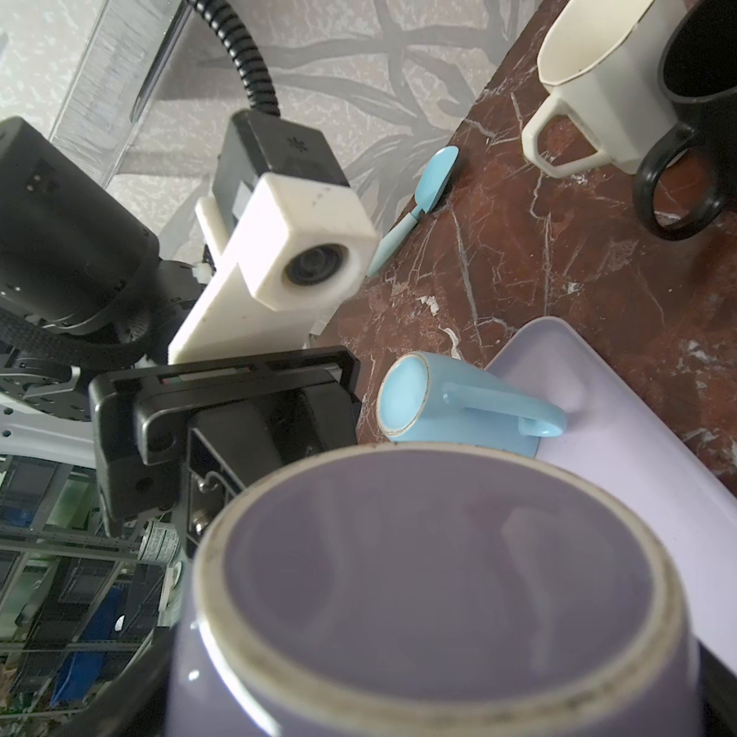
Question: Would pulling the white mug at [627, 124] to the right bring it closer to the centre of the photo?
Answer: no

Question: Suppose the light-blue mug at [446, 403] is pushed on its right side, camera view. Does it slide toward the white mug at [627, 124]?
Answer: no

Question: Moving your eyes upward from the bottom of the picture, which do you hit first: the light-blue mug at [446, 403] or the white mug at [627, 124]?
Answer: the light-blue mug

